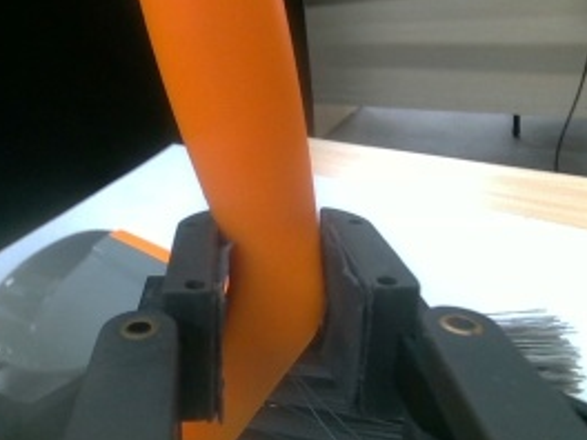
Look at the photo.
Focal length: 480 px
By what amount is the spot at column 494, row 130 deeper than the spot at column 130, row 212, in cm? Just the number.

139.9

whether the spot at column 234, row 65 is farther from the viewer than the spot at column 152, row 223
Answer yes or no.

no

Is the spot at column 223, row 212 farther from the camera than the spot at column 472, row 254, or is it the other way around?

spot at column 472, row 254

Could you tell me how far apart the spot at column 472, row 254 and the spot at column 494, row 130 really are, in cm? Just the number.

167.7

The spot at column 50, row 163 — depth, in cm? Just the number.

85.9

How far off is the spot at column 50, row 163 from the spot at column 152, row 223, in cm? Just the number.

54.3

